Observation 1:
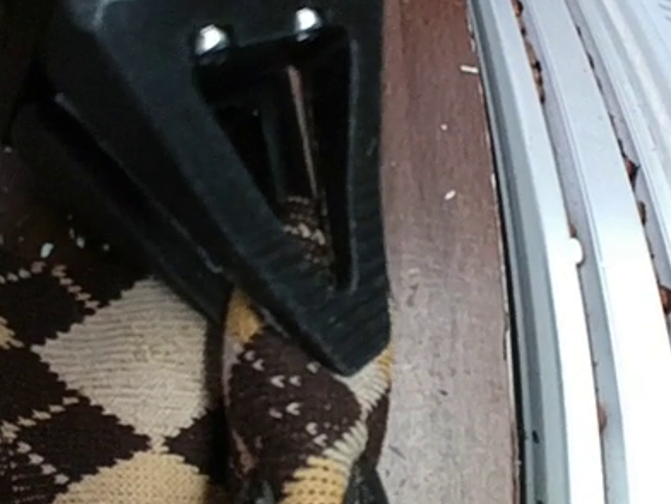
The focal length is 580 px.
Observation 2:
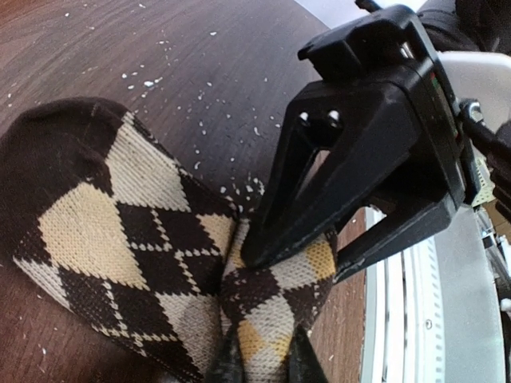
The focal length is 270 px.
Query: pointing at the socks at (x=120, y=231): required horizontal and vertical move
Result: Left 5.3 centimeters, up 3.9 centimeters
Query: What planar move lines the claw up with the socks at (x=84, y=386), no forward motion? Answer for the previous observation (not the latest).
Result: Left 4.5 centimeters, up 0.8 centimeters
